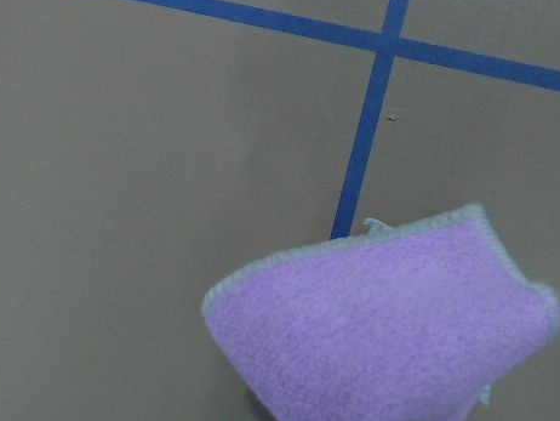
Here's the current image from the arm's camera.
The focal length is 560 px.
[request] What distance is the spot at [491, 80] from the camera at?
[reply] Around 0.286m.
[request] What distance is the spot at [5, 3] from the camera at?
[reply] Around 0.337m.
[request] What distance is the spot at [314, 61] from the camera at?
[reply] Around 0.303m.
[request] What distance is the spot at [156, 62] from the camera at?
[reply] Around 0.321m.
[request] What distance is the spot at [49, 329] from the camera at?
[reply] Around 0.353m.
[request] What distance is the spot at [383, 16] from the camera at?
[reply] Around 0.293m.
